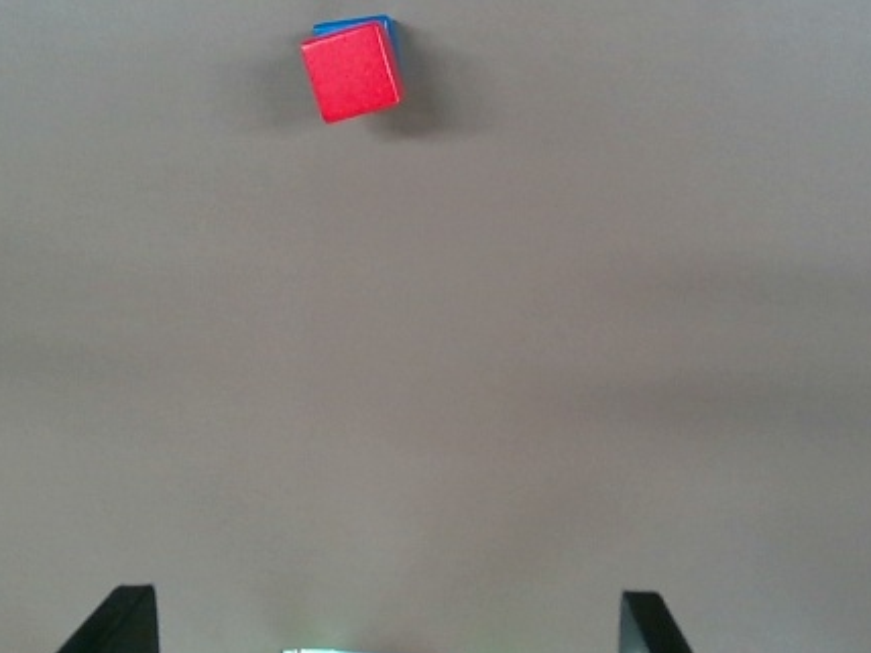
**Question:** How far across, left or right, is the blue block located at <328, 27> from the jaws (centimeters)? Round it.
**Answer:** left: 6 centimeters

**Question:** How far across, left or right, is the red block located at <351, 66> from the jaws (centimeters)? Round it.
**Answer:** left: 4 centimeters

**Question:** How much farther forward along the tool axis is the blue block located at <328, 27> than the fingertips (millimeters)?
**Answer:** 370 millimeters

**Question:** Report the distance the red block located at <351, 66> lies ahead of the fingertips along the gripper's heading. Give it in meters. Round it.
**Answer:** 0.33 meters

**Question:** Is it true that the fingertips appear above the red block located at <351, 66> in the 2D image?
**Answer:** no

